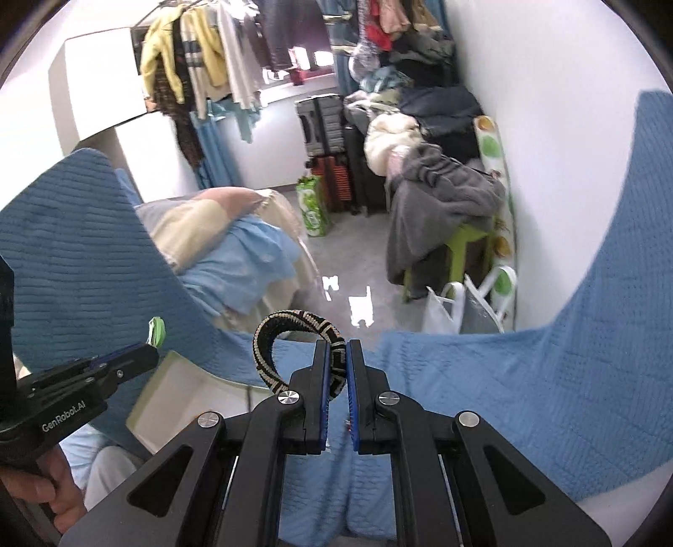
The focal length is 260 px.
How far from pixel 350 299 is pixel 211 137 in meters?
2.00

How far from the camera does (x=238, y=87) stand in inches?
35.45

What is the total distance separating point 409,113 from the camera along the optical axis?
0.95m

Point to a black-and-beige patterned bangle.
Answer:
(286, 333)

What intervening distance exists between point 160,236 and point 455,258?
0.80 metres

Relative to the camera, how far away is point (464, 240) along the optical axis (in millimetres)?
669

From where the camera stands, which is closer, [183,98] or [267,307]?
[267,307]

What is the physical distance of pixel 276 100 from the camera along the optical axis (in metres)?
1.72

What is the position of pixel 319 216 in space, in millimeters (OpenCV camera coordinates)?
(-89, -385, 1514)

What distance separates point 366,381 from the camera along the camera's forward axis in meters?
0.09

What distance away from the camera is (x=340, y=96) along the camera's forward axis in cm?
129.7

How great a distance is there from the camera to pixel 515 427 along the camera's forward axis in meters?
0.28

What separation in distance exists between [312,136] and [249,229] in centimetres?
105.1

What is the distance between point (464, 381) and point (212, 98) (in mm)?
1669

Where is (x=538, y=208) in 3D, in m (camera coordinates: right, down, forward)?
(0.586, -0.209, 0.545)

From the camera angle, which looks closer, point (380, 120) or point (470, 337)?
point (470, 337)

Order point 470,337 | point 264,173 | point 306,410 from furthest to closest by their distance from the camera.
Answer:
point 264,173, point 470,337, point 306,410

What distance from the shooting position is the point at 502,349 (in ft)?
1.28
